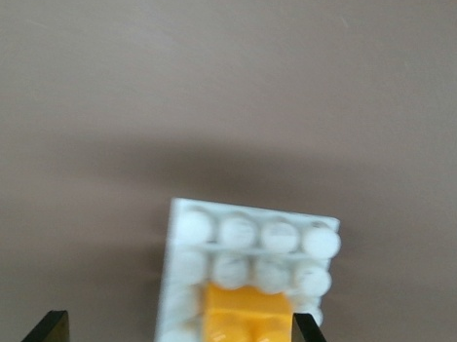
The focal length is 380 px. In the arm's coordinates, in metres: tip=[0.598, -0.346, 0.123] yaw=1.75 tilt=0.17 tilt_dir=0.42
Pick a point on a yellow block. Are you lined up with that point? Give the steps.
Yellow block: pixel (245, 320)
Spot straight below the gripper: (184, 225)
Error right in the image: about 0.040 m
Error up in the image: about -0.063 m
Image right, in the arm's axes = (cos(yaw), sin(yaw)) = (cos(1.75), sin(1.75)) = (-0.178, 0.984)
Image up, in the arm's axes = (-sin(yaw), cos(yaw)) = (-0.984, -0.178)
Move = error right * image right + error up * image up = 0.040 * (-0.178, 0.984) + (-0.063) * (-0.984, -0.178) = (0.055, 0.051) m
Target = tip + move = (0.598, -0.346) + (0.055, 0.051) = (0.653, -0.295) m
Distance to move = sqrt(0.055^2 + 0.051^2) = 0.075 m
Lined up (within 0.02 m)? 0.075 >= 0.02, so no
